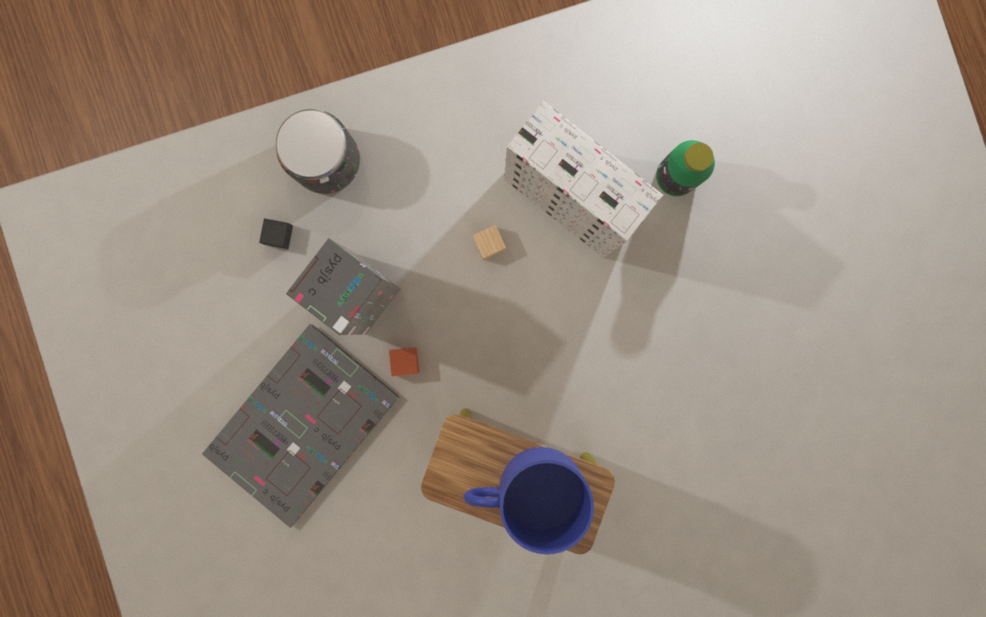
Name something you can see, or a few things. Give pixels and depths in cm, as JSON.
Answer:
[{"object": "bottle", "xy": [685, 168], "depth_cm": 114.3}, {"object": "cube", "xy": [276, 234], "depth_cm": 123.1}]

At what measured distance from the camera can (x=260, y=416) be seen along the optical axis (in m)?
1.242

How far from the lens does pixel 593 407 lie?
1256 millimetres

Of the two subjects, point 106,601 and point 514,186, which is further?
point 106,601

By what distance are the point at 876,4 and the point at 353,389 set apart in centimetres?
79.4

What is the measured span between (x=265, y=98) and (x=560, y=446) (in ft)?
3.516

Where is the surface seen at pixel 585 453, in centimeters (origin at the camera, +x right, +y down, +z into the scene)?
(11.2, 17.4, 124.6)

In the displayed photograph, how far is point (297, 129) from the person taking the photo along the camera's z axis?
1.154 meters

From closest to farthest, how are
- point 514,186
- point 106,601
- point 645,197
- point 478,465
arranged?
1. point 645,197
2. point 478,465
3. point 514,186
4. point 106,601

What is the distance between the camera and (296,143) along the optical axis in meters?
1.153

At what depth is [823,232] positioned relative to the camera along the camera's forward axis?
1261mm

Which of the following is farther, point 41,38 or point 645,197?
point 41,38

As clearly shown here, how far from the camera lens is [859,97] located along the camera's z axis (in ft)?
4.150

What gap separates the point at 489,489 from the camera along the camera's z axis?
42.18 inches

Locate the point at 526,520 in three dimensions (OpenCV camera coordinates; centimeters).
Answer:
(3.6, 22.5, 109.6)

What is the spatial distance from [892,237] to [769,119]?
0.208 metres

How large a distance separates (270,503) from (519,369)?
33.9 cm

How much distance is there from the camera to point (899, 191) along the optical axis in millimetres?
1262
